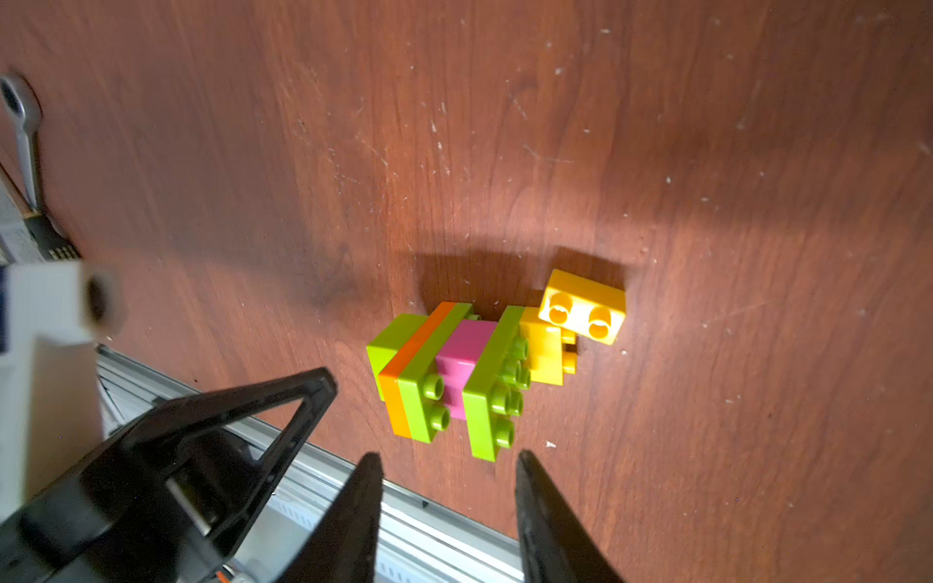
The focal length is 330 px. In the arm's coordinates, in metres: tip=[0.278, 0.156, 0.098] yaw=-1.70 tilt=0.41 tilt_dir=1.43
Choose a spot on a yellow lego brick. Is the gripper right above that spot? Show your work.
Yellow lego brick: pixel (581, 304)
Where the gripper would land: (494, 378)
Gap right in the image: about 0.026 m
Gap up in the image: about 0.022 m
Image right, in the arm's axes = (cos(yaw), sin(yaw)) = (cos(-1.70), sin(-1.70)) = (-0.129, -0.992)
Image up, in the arm's axes = (-sin(yaw), cos(yaw)) = (0.992, -0.129)
Move = gap right * image right + gap up * image up = 0.026 * (-0.129, -0.992) + 0.022 * (0.992, -0.129) = (0.018, -0.029) m
New position = tip + move = (0.278, 0.156) + (0.018, -0.029) = (0.296, 0.127) m
Distance to move = sqrt(0.018^2 + (-0.029)^2) = 0.034 m
Lined up (within 0.02 m)? 0.034 >= 0.02, so no
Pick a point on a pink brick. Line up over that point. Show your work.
Pink brick: pixel (458, 357)
Where the gripper would land: (494, 378)
Gap right in the image: about -0.018 m
Gap up in the image: about -0.001 m
Image right, in the arm's axes = (cos(yaw), sin(yaw)) = (cos(-1.70), sin(-1.70)) = (-0.129, -0.992)
Image up, in the arm's axes = (-sin(yaw), cos(yaw)) = (0.992, -0.129)
Move = gap right * image right + gap up * image up = -0.018 * (-0.129, -0.992) + (-0.001) * (0.992, -0.129) = (0.001, 0.018) m
New position = tip + move = (0.278, 0.156) + (0.001, 0.018) = (0.279, 0.174) m
Distance to move = sqrt(0.001^2 + 0.018^2) = 0.018 m
Lined up already (within 0.02 m)? 0.018 < 0.02, so yes
